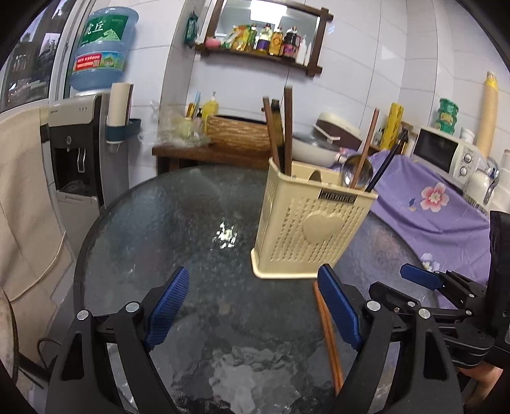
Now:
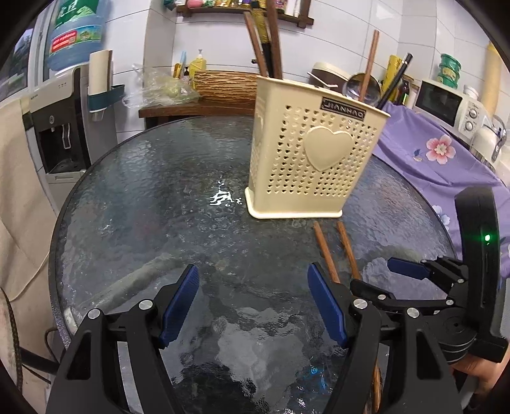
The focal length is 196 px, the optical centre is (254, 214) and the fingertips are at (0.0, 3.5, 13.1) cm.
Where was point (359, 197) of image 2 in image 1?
[353, 250]
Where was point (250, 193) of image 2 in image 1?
[255, 255]
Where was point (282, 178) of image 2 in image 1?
[283, 249]
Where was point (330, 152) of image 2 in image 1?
[323, 230]
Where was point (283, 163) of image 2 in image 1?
[284, 238]
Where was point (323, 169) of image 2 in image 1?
[316, 242]
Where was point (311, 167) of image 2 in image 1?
[307, 241]
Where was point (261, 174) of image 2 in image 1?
[267, 246]
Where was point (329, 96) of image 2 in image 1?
[326, 189]
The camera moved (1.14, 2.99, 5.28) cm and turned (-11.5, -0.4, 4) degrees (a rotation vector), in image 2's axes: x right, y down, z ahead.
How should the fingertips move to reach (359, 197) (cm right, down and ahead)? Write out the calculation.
Same point in image 1: (353, 250)
Lens distortion: too large to triangulate
Depth by eye ≈ 31.1 cm
Right of the camera ≈ 18.4 cm
Down from the camera ≈ -3.0 cm
Offset = (right, down, depth) - fingertips = (18.4, -3.0, 31.1) - (0.0, 3.5, 13.1) = (18.4, -6.5, 18.0) cm
Is that point where the fingertips would close? no
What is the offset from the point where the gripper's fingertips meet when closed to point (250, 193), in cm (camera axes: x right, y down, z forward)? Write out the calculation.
Same point in image 1: (255, 255)
Lens distortion: small
Corrected for the turn = (255, 255) rotated by (11.5, 0.4, -4) degrees = (258, 215)
Shift in y = 215 - 193 = 22 px
Pixels from centre = 215 - 214 = 1 px
Depth = (focal length × move down - pixels from centre × move ahead) / shift = (196 × 2.99 - 1 × 5.28) / 22 = (586.04 - 5.28) / 22 = 580.76 / 22 = 26.4 cm
Right of the camera = (x - centre x) × depth / focal length = (250 - 254) × 26.4 / 196 = -0.5 cm
Down from the camera = (y - centre y) × depth / focal length = (193 - 214) × 26.4 / 196 = -2.8 cm
Offset = (right, down, depth) - fingertips = (-0.5, -2.8, 26.4) - (0.0, 3.5, 13.1) = (-0.5, -6.3, 13.3) cm
Is that point where the fingertips would close? no
